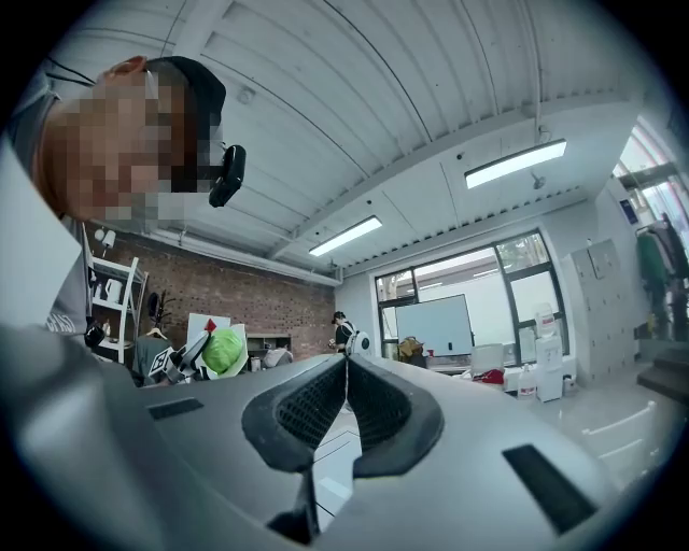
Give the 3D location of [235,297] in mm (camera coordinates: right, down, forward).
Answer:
(-1882, 371, 2421)

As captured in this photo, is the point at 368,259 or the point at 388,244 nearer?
the point at 388,244

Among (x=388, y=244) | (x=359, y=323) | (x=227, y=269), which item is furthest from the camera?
(x=359, y=323)

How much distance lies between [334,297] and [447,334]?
2.83m

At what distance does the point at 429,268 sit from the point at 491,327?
1.61 meters

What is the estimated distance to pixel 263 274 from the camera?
292.2cm

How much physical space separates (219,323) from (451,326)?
3.16 metres

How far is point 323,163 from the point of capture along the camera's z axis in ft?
4.59

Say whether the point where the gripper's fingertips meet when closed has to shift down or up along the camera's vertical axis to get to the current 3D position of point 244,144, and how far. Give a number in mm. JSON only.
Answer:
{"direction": "up", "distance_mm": 1241}

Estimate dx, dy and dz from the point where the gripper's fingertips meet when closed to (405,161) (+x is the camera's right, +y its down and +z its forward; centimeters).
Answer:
(56.3, -113.0, 119.4)

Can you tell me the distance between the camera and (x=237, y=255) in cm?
228.6

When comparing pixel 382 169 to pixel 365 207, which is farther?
pixel 365 207

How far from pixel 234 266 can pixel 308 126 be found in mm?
2465

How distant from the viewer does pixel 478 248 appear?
2.51m

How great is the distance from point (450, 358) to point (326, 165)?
346.0 centimetres

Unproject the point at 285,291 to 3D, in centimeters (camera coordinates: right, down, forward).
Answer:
(-124.8, 31.8, 321.1)

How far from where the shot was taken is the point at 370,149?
50.06 inches

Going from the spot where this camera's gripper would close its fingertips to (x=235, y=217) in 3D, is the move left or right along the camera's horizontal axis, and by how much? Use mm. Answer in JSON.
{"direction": "left", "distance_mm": 1596}

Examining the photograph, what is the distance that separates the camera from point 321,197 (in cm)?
184.1

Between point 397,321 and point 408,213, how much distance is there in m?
1.76

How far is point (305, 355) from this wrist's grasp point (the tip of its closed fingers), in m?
3.55

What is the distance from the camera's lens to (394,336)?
128.25 inches

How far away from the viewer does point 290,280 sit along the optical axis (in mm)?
3358

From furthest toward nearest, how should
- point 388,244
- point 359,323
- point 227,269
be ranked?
point 359,323 → point 388,244 → point 227,269

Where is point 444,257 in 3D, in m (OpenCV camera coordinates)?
(1.946, -0.359, 2.944)

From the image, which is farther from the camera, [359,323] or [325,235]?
[359,323]

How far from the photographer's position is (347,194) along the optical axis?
1.75 m
